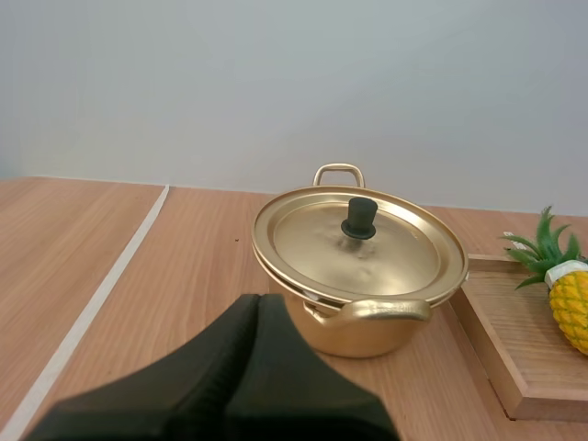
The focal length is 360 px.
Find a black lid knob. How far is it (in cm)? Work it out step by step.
Position in the image: (358, 225)
Opposite edges: (356, 238), (362, 197)
Size in pixels = √((362 - 356)² + (238 - 197)²) = 41 px
Physical size ≈ 3.2 cm
Distance from the camera = focal length · physical size / size in pixels = 360 · 3.2 / 41 = 28.1 cm
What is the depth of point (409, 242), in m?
0.290
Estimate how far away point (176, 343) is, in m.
0.272
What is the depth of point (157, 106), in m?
0.437
